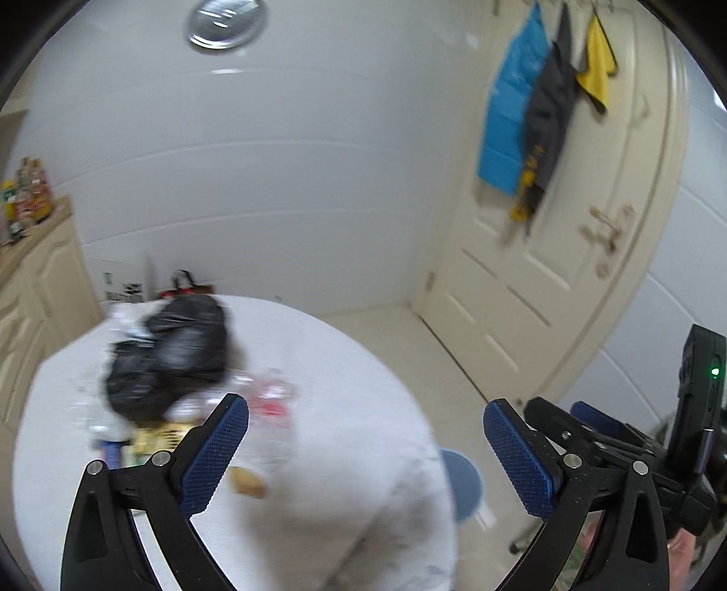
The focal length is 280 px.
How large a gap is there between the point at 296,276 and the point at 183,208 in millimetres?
524

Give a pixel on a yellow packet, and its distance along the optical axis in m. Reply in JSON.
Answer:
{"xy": [159, 436], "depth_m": 0.222}

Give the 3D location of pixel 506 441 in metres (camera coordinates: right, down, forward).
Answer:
(0.052, 0.048, 0.082)

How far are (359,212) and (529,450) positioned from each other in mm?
998

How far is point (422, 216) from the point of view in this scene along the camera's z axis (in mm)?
1037

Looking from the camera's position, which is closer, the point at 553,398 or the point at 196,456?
the point at 196,456

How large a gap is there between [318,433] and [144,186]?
1.046 meters

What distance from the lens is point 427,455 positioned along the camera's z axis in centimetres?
27.1

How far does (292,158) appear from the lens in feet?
2.701

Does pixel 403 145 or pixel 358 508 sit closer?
pixel 358 508

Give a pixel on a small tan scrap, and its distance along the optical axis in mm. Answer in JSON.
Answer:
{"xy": [247, 483], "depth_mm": 215}

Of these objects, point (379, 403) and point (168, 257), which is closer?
point (379, 403)

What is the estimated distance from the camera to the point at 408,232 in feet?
3.506

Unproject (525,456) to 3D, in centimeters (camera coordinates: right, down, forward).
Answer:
(5.2, 4.7, 6.8)

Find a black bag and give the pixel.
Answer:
(172,354)

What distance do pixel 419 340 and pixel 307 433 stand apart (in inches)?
48.09

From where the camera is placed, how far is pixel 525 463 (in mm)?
67

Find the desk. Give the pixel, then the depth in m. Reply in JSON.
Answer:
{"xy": [345, 363], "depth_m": 0.367}

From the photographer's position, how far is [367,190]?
3.082 ft

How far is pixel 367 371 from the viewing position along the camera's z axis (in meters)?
0.364

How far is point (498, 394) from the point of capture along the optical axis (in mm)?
1172
